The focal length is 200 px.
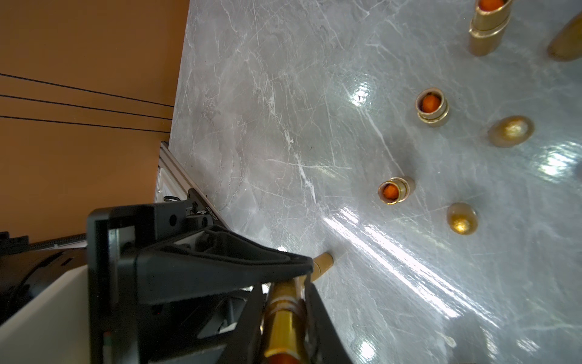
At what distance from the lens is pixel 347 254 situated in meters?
0.240

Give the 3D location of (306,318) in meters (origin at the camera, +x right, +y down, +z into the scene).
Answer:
(0.008, 0.049, 0.076)

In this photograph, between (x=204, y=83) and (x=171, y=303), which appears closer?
(x=171, y=303)

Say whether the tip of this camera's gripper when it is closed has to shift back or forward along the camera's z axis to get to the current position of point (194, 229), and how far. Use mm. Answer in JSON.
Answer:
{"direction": "forward", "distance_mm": 42}

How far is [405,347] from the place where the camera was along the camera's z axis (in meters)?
0.206

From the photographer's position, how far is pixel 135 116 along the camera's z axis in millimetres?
521

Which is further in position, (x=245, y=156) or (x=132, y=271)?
(x=245, y=156)

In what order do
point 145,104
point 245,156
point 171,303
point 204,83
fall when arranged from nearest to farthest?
1. point 171,303
2. point 245,156
3. point 204,83
4. point 145,104

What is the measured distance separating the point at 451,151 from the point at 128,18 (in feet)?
1.992

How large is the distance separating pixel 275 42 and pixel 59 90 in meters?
0.457

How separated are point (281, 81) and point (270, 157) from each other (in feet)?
0.334

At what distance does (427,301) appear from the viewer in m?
0.191

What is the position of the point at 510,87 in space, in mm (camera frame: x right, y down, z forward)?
(166, -62, 149)

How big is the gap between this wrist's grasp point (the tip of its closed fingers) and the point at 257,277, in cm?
1.6

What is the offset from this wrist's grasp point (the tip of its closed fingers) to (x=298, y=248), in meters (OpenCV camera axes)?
(0.018, 0.042, 0.192)

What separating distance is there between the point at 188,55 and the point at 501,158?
0.546 metres

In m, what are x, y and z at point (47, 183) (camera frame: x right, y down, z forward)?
(-0.539, 0.013, 0.461)

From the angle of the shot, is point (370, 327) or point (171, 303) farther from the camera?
point (370, 327)

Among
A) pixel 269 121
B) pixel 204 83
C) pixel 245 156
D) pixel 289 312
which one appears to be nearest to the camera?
pixel 289 312

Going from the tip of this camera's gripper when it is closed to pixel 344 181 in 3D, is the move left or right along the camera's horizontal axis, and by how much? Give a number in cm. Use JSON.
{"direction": "right", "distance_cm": 6.9}

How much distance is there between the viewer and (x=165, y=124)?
579mm

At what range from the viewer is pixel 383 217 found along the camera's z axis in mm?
212

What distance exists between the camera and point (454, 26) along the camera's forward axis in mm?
168

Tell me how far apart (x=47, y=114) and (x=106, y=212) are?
0.529 metres

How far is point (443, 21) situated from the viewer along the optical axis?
17.2cm

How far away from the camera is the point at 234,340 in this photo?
0.211 ft

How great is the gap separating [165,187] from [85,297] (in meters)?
0.560
